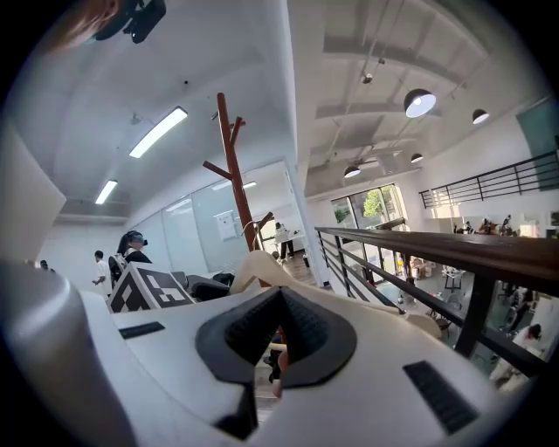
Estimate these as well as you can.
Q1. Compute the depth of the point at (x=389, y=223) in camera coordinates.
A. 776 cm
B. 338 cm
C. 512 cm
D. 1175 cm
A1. C.

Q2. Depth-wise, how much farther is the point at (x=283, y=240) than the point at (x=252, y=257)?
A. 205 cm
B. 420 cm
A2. B.

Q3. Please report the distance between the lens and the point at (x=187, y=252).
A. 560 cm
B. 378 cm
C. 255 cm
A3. C.

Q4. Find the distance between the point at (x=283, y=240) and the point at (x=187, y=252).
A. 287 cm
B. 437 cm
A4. A.

